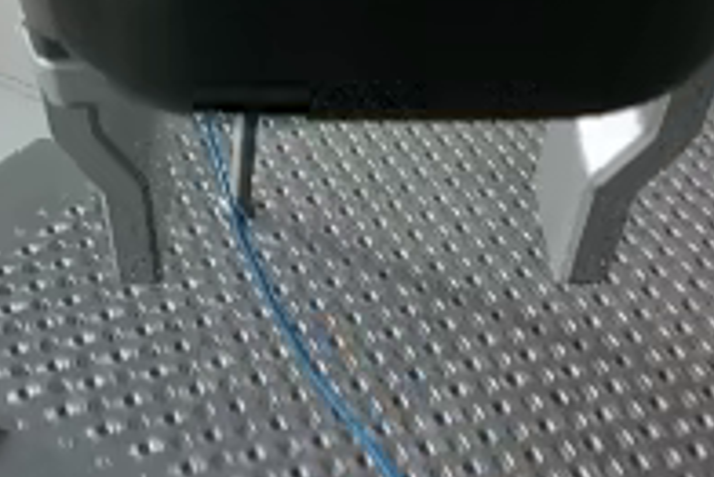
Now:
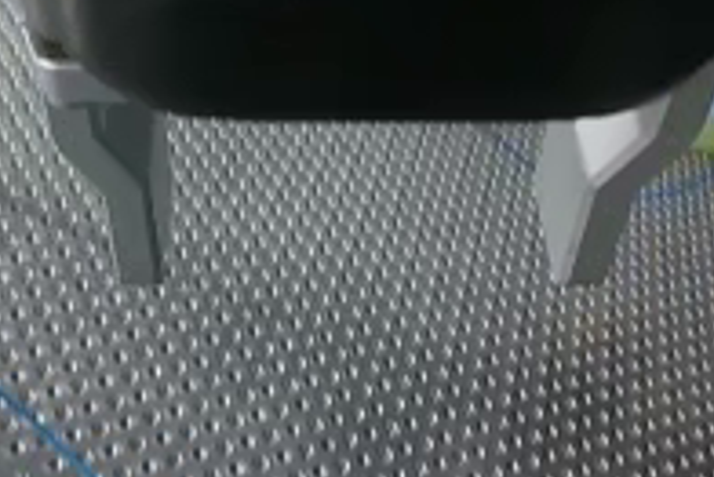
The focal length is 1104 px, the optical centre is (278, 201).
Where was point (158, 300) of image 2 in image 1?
[659, 411]
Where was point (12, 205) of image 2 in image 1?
[455, 295]
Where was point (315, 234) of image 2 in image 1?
out of view
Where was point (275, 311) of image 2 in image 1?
out of view
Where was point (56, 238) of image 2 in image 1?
[514, 334]
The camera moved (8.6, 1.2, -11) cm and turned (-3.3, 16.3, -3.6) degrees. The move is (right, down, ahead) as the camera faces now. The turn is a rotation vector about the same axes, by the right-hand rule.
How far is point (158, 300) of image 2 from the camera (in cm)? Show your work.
Match in image 1: (659, 411)
Lens distortion: small
With the camera's turn undone = (659, 411) rotated by (3.3, -16.3, 3.6) degrees = (318, 349)
Disparity in x = 318 − 158 = 160 px
Pixels from centre = 318 − 278 = 40 px
Depth = (focal length × move right − pixels from centre × move ahead) ÷ disparity = (1104 × 8.6 − 40 × (-11)) ÷ 160 = (9494.4 − (-440)) ÷ 160 = 9934.4 ÷ 160 = 62.1 cm
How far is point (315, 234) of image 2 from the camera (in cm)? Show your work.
Match in image 1: out of view, so can't triangulate
Depth by eye ≈ 72.6 cm
